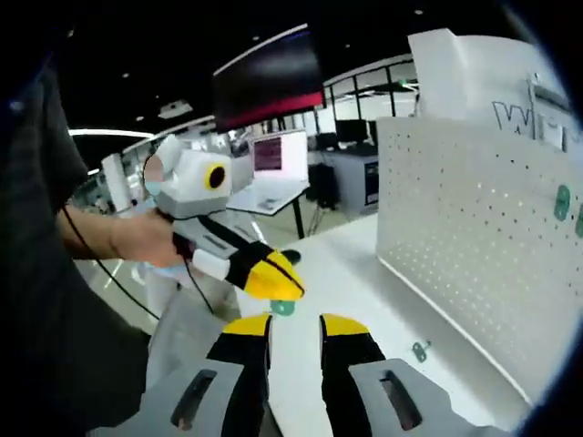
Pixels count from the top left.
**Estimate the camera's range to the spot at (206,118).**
4.574 m

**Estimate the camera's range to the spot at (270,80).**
0.559 m

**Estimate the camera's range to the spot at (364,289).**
0.424 m

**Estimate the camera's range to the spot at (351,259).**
0.527 m

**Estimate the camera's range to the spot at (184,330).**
0.238 m

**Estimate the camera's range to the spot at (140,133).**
3.710 m

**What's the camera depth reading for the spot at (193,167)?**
0.149 m

